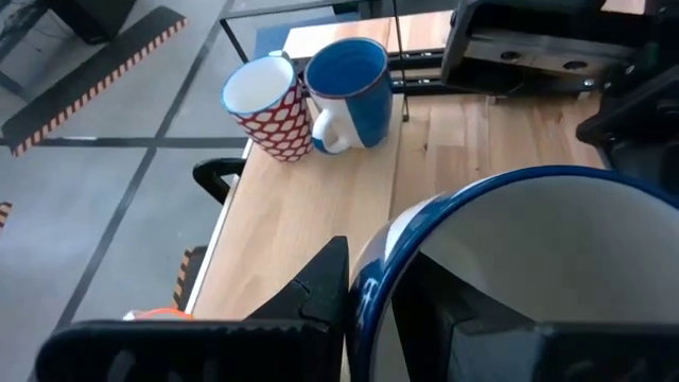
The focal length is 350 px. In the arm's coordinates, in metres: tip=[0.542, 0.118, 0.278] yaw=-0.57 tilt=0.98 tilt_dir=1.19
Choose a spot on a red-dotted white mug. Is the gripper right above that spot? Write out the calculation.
Red-dotted white mug: pixel (265, 102)
Where the gripper would land: (429, 362)
Error right in the picture ≈ -0.126 m
Error up in the picture ≈ 0.238 m
Picture right, in the arm's axes = (cos(yaw), sin(yaw)) = (cos(-0.57), sin(-0.57)) = (0.842, -0.540)
Picture up, in the arm's axes = (-sin(yaw), cos(yaw)) = (0.540, 0.842)
Move = error right × picture right + error up × picture up = -0.126 × (0.842, -0.540) + 0.238 × (0.540, 0.842) = (0.022, 0.268) m
Target = tip + move = (0.542, 0.118) + (0.022, 0.268) = (0.564, 0.386) m
Length of the move = √(0.022² + 0.268²) = 0.269 m
Lined up (within 0.02 m)? 0.269 ≥ 0.02, so no
